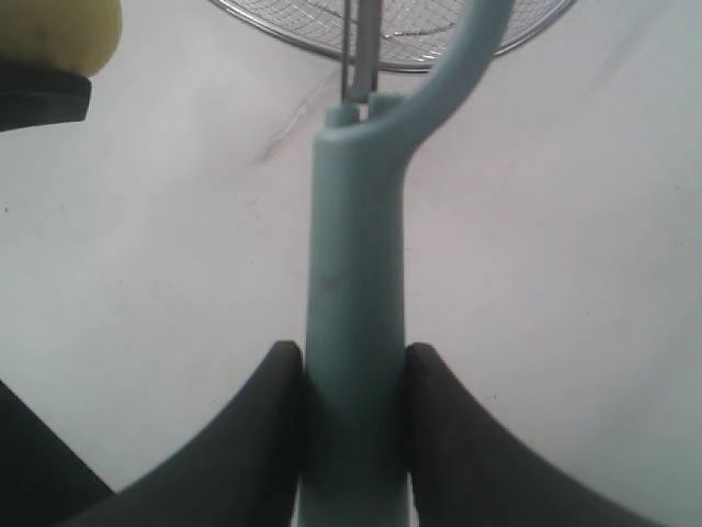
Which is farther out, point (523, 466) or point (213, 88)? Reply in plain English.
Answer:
Point (213, 88).
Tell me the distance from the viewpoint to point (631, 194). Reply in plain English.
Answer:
About 0.315 m from the camera.
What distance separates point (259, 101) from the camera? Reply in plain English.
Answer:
I'd estimate 0.346 m.
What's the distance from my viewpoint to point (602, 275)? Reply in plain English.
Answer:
Around 0.314 m.
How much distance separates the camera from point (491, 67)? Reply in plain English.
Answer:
The camera is 0.332 m from point (491, 67).
